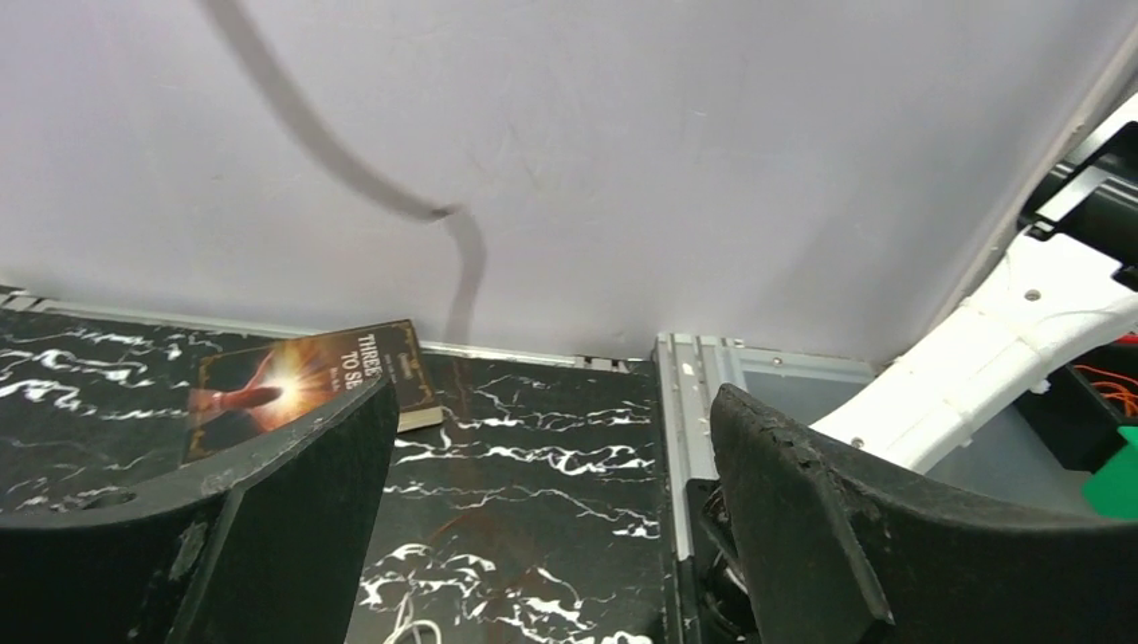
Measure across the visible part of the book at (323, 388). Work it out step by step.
Actual size ≈ 20.5 cm
Opposite edges: (189, 410), (425, 372)
Size in pixels = √((425 − 189)² + (410 − 372)²) = 239 px
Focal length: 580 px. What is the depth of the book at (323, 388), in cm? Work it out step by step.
Distance = focal length × actual size / size in pixels = 580 × 20.5 / 239 = 49.7 cm
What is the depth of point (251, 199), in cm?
54.8
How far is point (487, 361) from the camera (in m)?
0.60
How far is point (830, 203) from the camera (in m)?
0.53
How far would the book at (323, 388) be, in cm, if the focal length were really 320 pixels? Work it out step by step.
Distance = focal length × actual size / size in pixels = 320 × 20.5 / 239 = 27.4 cm
